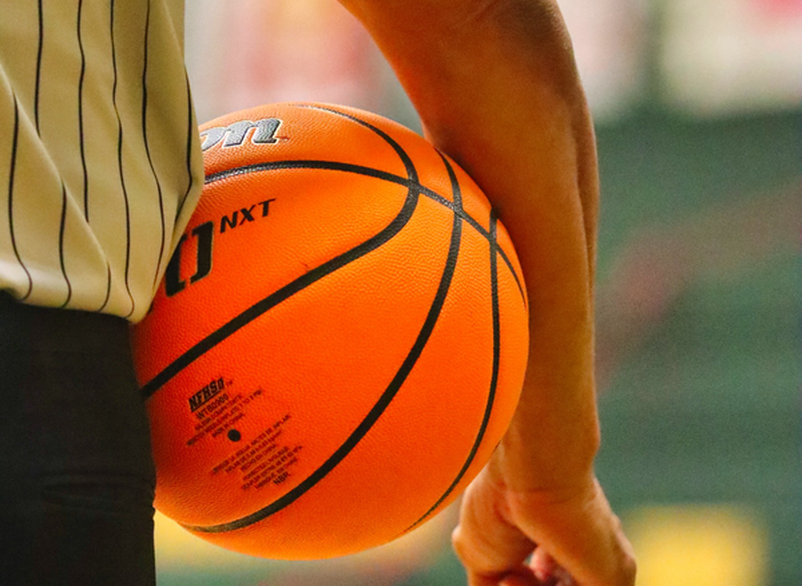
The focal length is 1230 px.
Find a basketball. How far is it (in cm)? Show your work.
Location: (329, 337)
Edge pixels: (285, 558), (373, 117)
Apparent size = sqrt((373 - 285)^2 + (558 - 117)^2) = 450 px
Physical size: about 23.6 cm
Depth = focal length * physical size / apparent size = 1230 * 23.6 / 450 = 64.5 cm
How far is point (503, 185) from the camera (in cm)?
73.2
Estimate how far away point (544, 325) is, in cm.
77.9
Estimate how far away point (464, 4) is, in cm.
67.6
